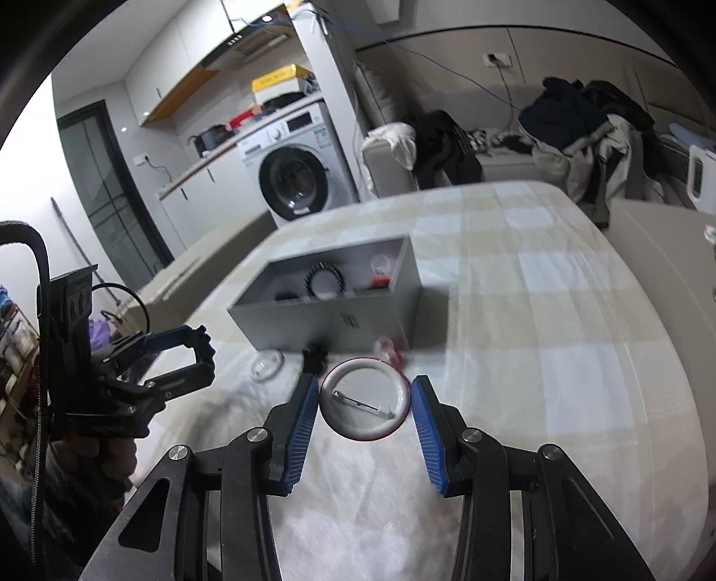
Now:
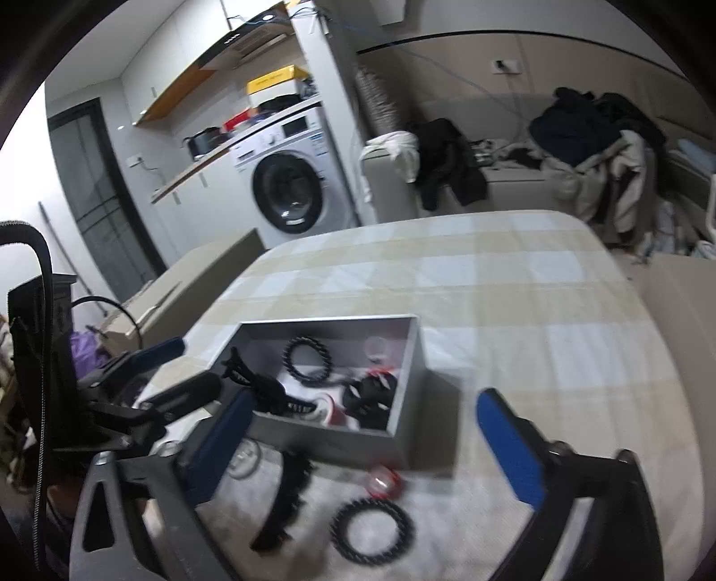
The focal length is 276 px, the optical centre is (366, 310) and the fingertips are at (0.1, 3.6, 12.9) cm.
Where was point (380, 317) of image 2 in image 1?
[381, 240]
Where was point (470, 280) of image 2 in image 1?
[456, 229]
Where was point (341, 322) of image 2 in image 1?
[351, 248]
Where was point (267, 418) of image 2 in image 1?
[288, 306]
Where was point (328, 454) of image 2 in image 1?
[343, 346]
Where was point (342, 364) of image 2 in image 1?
[353, 283]
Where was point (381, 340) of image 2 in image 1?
[383, 257]
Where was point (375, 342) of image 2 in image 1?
[378, 259]
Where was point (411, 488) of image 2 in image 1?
[410, 363]
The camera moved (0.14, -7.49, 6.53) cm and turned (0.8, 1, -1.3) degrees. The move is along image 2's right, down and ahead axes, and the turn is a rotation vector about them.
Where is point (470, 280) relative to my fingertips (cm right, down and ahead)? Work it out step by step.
In image 1: (456, 229)
Lens distortion: too large to triangulate
Estimated depth ~ 31.7 cm
Right of the camera ~ 12.6 cm
Down from the camera ~ -3.6 cm
Offset = (right, down, depth) - fingertips = (12.6, -3.6, 31.7) - (0.1, 3.6, 12.9) = (12.5, -7.2, 18.8) cm
Would closing now pinch that exact spot? no
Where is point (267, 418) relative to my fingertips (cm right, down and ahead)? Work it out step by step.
In image 1: (288, 306)
Lens distortion: too large to triangulate
Estimated depth ~ 16.3 cm
Right of the camera ~ -6.5 cm
Down from the camera ~ 7.1 cm
Offset = (right, down, depth) - fingertips = (-6.5, 7.1, 16.3) - (0.1, 3.6, 12.9) = (-6.6, 3.5, 3.4) cm
Would closing now pinch that exact spot? no
